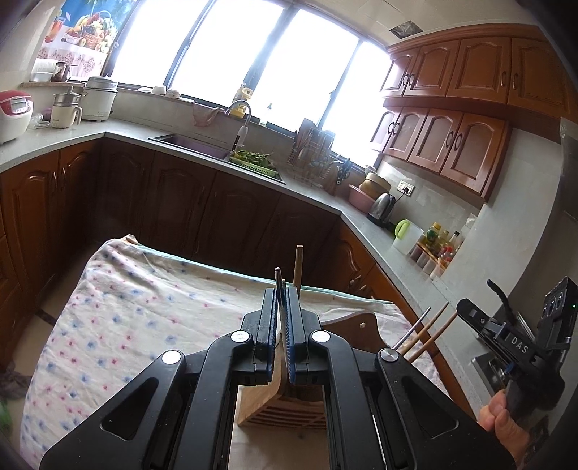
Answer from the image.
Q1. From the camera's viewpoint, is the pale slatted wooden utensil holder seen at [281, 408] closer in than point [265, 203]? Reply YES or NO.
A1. YES

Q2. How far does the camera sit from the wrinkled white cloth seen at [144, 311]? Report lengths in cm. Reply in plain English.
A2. The range from the camera to the wrinkled white cloth seen at [144, 311] is 28.2 centimeters.

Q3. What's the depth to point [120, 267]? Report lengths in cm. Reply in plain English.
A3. The distance between the lens and point [120, 267] is 32.0 centimeters.

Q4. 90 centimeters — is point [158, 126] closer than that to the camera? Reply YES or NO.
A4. NO

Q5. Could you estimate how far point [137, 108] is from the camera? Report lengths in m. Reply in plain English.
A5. The estimated depth of point [137, 108] from the camera is 1.240 meters.

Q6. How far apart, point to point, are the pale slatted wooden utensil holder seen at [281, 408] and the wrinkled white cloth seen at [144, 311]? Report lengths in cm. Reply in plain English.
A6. From the pale slatted wooden utensil holder seen at [281, 408] to the wrinkled white cloth seen at [144, 311] it is 24.3 centimeters.

